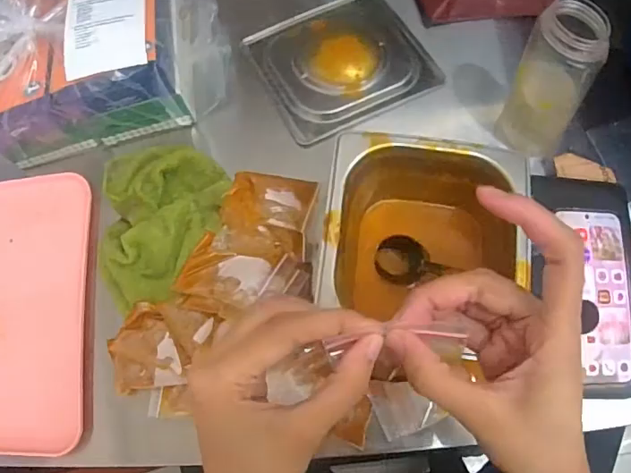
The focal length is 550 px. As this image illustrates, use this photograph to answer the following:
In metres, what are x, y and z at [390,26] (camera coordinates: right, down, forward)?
(0.088, -0.243, 0.596)

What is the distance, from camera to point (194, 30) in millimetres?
611

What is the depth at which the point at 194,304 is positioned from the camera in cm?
50.3

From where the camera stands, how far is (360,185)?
1.548ft

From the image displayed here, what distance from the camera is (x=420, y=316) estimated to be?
0.261 meters

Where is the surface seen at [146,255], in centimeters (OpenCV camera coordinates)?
(-15.9, 1.6, 50.2)

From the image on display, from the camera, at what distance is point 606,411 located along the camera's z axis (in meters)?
0.491

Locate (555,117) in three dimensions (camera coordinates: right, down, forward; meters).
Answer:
(0.218, -0.117, 0.464)

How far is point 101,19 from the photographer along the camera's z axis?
47.1 cm

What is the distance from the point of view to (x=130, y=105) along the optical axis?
0.515 m

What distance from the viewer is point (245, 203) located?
52.7cm

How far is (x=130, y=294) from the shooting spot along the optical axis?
50.3 centimetres
